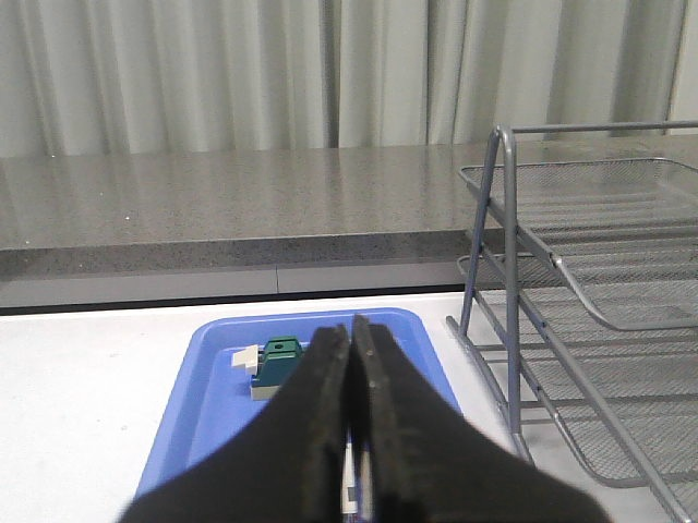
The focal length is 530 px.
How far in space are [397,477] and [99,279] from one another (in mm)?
737

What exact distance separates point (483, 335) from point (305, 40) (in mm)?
781

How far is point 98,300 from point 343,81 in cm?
70.1

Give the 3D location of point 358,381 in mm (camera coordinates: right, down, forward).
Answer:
(2, 28, 105)

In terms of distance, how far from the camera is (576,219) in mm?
563

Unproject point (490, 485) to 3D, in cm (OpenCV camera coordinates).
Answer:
(1.6, 2.8, 6.0)

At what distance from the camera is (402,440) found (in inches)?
2.72

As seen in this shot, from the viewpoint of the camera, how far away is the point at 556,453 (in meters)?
0.467

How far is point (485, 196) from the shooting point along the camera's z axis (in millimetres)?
520

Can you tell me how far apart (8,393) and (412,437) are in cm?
62.6

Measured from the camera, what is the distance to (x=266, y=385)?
1.741 ft

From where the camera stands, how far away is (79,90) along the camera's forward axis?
3.809ft

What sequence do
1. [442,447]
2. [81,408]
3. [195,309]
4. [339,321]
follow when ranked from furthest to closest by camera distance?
1. [195,309]
2. [339,321]
3. [81,408]
4. [442,447]

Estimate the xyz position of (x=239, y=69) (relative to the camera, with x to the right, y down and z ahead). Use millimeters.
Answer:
(-240, -365, 1165)

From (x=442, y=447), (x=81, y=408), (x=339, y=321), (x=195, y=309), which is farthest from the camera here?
(x=195, y=309)

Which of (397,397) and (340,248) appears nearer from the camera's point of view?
(397,397)

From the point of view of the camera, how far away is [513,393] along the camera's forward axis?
0.462m

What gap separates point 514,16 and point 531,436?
0.979 m

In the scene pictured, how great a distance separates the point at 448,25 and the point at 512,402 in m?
0.900

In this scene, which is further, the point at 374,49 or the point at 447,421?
the point at 374,49

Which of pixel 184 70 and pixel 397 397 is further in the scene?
pixel 184 70

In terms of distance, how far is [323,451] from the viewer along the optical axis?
0.071 meters

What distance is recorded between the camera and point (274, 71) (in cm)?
116.9
